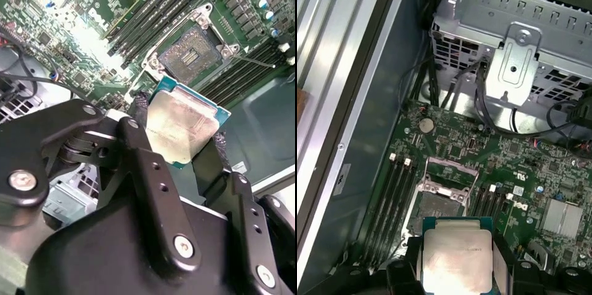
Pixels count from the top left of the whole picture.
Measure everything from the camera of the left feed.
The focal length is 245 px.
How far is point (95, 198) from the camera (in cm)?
33.7
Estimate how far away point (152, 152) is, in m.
0.094
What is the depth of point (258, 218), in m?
0.092
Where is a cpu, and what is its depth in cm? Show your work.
Location: (182, 126)
Edges: (148, 105), (206, 142)
Span in the image = sqrt((206 - 148)^2 + (142 - 105)^2) = 69 px
Actual span ≈ 4.2 cm
Depth = focal length * actual span / span in the image = 245 * 4.2 / 69 = 14.9 cm
